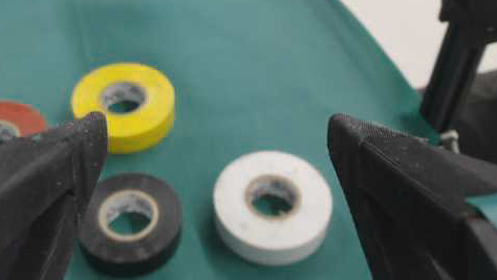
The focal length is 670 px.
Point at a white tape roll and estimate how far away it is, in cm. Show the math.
Position in the image: (283, 239)
Edge pixels: (215, 208), (331, 208)
Apparent size = 331 - 215 = 116 px
Real size ≈ 7.3 cm
Distance = focal length × real size / apparent size = 670 × 7.3 / 116 = 42.2 cm
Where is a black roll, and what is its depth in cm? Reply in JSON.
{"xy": [115, 255], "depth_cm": 39.3}
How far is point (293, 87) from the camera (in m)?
0.525
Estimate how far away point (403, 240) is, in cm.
13.4
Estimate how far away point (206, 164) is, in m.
0.467
